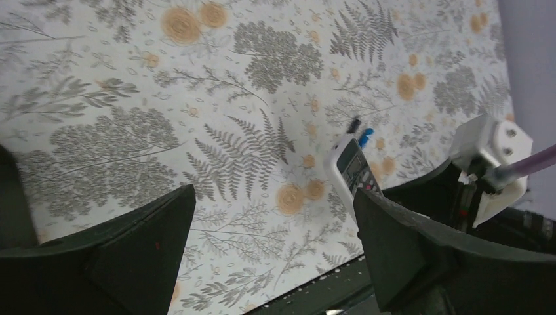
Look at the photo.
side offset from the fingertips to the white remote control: 76 mm right
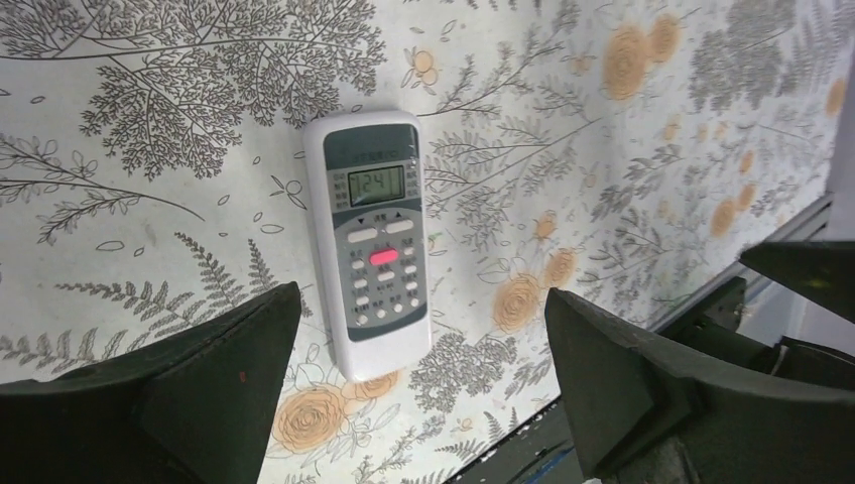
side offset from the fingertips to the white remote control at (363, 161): 27 mm left
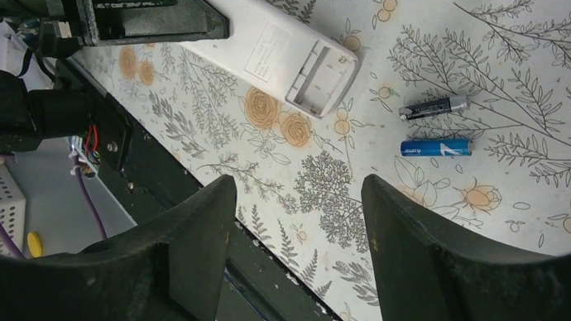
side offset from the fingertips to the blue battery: 90 mm right
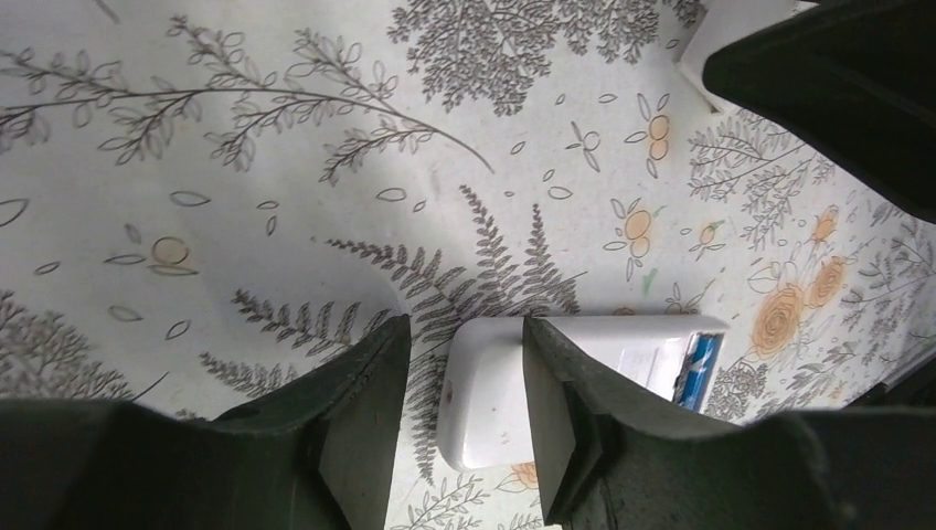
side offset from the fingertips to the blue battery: 108 mm right
